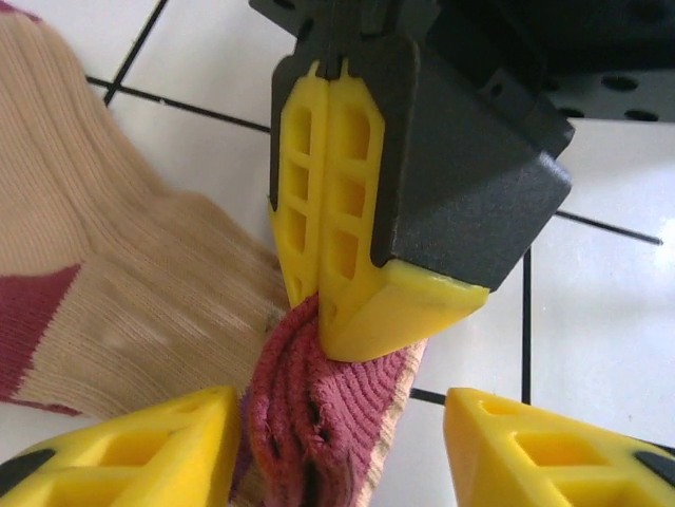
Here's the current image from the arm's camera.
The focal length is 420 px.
> Which one is farther, camera-wise: the spot at <634, 458> or the striped cuff at <316, 412>? Reply in plain English.
Between the spot at <634, 458> and the striped cuff at <316, 412>, the object deeper in the scene is the striped cuff at <316, 412>.
> Measure the spot at <486, 179> to the striped cuff at <316, 412>, straight line. A rough figure will do. Reply in plain English.
The distance from the spot at <486, 179> to the striped cuff at <316, 412> is 6 cm.
> How far off is the spot at <258, 393> from whoever took this picture? A rough figure will do. Reply in plain English.
Along the camera's viewing axis, the spot at <258, 393> is 9 cm out.
> Where along the depth axis is the spot at <486, 179>, counting from the camera? A rough figure will do. Reply in plain English.
The range from the camera to the spot at <486, 179> is 8 cm.
